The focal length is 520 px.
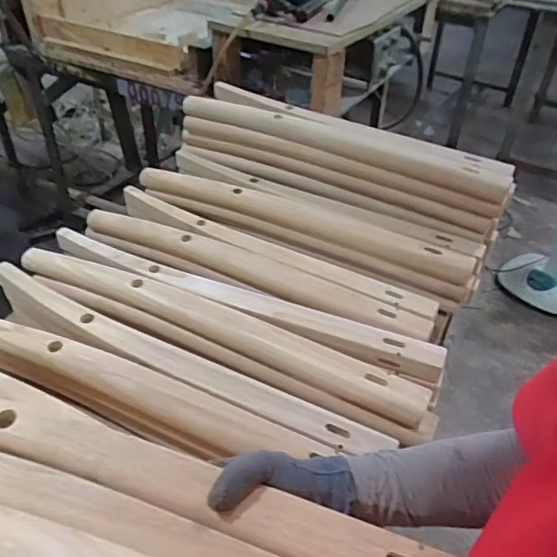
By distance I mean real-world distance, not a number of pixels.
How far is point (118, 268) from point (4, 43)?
4.735ft

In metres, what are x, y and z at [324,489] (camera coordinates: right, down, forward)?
(0.039, 0.177, 0.438)

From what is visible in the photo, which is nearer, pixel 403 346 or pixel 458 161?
pixel 403 346

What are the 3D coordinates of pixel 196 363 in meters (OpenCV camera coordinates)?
(-0.098, 0.101, 0.626)

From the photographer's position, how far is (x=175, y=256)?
0.871m

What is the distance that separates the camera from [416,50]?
180.7 cm

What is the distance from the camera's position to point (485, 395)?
69.34 inches

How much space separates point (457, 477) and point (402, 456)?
4.8 centimetres

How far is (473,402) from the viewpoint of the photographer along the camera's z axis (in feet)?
5.700

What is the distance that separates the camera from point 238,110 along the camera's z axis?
991mm

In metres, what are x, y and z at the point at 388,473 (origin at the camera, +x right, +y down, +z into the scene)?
(0.093, 0.165, 0.443)

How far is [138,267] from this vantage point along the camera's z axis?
30.13 inches

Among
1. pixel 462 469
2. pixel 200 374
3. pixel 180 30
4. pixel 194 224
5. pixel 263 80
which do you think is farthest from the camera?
pixel 180 30

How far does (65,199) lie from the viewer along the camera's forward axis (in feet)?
7.033

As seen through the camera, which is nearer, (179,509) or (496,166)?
(179,509)

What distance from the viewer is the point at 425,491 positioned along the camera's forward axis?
1.433 ft

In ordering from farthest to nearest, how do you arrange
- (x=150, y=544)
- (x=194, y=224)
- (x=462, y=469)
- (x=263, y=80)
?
(x=263, y=80)
(x=194, y=224)
(x=462, y=469)
(x=150, y=544)

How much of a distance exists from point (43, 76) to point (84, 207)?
540 millimetres

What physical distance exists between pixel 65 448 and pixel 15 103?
6.197 feet

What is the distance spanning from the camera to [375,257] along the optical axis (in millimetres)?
846

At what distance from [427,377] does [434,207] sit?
0.339 meters

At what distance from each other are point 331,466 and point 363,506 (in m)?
0.040

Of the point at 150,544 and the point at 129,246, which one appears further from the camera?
the point at 129,246
